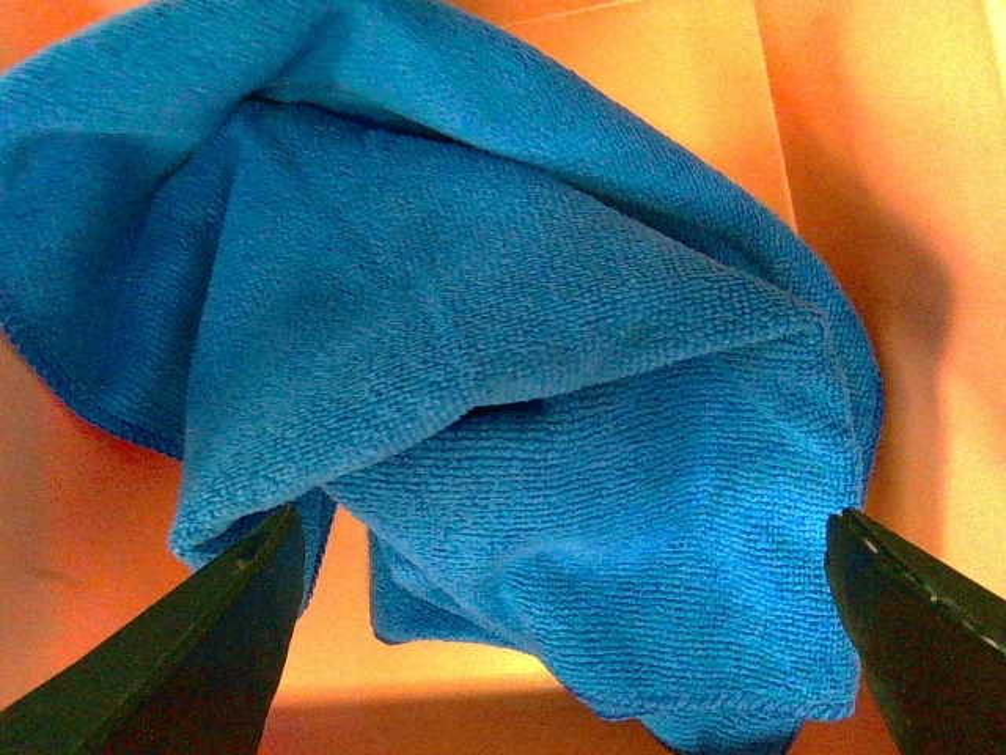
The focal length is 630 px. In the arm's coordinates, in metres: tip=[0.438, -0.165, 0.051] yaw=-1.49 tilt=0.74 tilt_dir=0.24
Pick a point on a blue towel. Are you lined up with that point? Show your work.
Blue towel: pixel (340, 252)
Spot straight below the gripper: (560, 522)
Gap right in the picture ~ -0.053 m
Gap up in the picture ~ 0.062 m
Picture right, in the arm's axes = (cos(yaw), sin(yaw)) = (cos(-1.49), sin(-1.49)) = (0.081, -0.997)
Picture up, in the arm's axes = (-sin(yaw), cos(yaw)) = (0.997, 0.081)
Move = gap right * picture right + gap up * picture up = -0.053 * (0.081, -0.997) + 0.062 * (0.997, 0.081) = (0.058, 0.058) m
Target = tip + move = (0.438, -0.165) + (0.058, 0.058) = (0.496, -0.107) m
Distance to move = sqrt(0.058**2 + 0.058**2) = 0.082 m
Lined up (within 0.02 m)? 0.082 >= 0.02, so no
